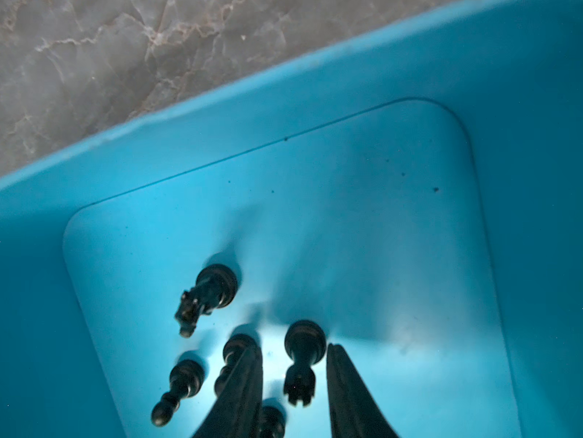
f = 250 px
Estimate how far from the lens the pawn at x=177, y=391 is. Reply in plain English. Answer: Roughly 10.5 cm from the viewpoint.
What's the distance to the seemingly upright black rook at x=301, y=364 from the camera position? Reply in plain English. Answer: Roughly 9.1 cm from the viewpoint.
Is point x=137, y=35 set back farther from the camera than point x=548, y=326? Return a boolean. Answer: True
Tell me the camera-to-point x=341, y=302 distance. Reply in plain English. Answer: Looks like 10.3 cm.
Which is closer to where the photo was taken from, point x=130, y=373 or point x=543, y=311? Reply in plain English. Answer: It's point x=543, y=311.
